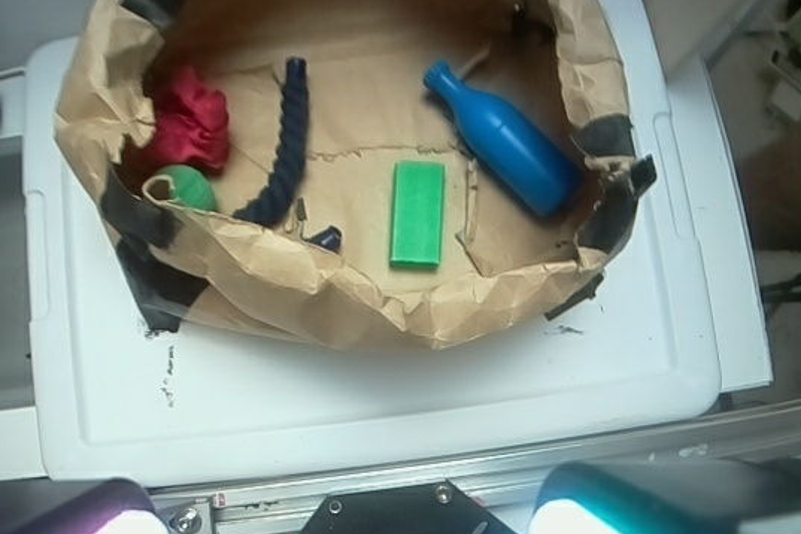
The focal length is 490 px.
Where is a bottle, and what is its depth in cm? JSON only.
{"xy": [507, 137], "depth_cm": 27.0}
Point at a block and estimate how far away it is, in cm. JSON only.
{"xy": [418, 214], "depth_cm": 28.7}
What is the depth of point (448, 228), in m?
0.295
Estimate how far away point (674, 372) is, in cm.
29.0
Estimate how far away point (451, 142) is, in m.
0.298
